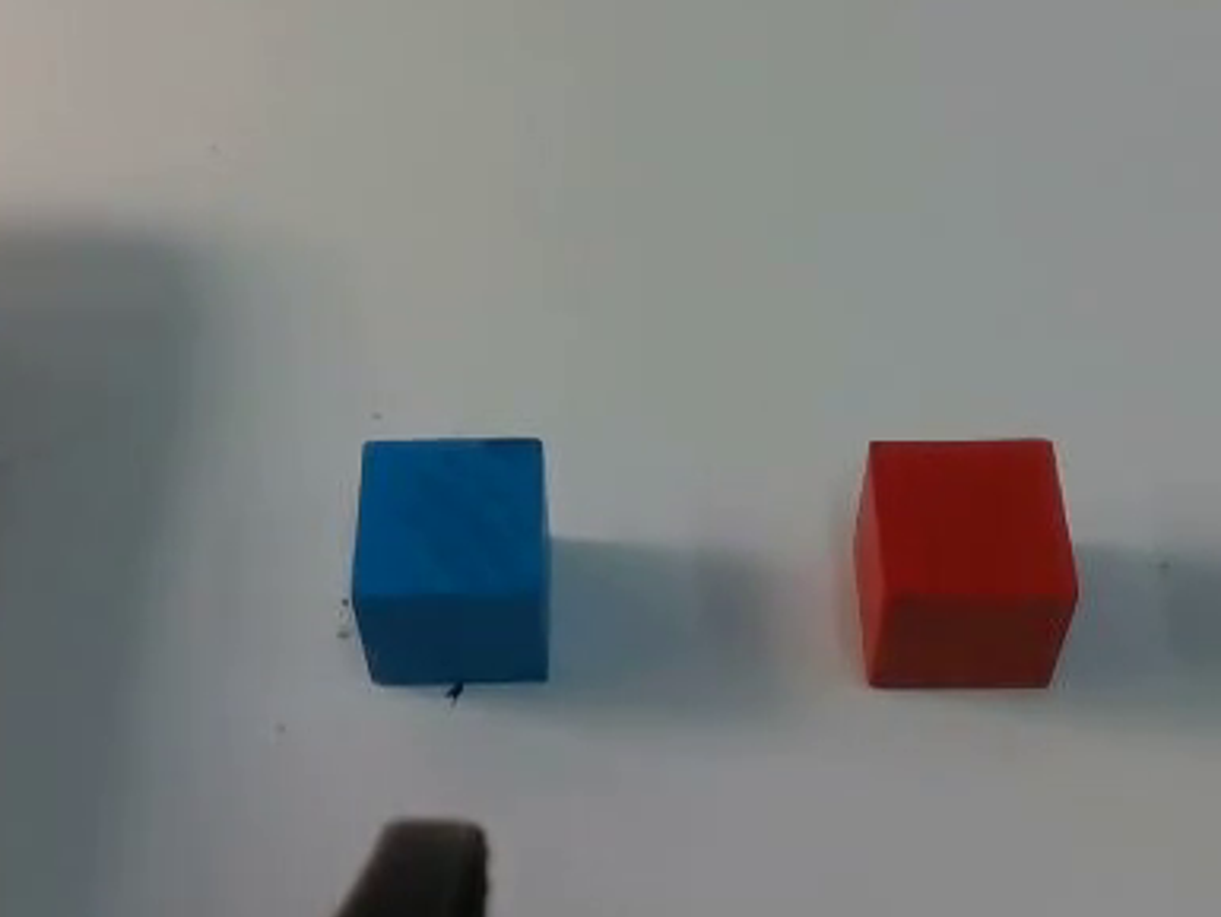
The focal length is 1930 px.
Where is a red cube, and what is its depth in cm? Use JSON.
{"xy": [962, 540], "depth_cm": 49.0}
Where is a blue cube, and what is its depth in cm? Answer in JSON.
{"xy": [455, 531], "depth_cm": 49.9}
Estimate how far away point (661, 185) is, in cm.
63.6
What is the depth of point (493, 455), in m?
0.513
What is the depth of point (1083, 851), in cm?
49.2
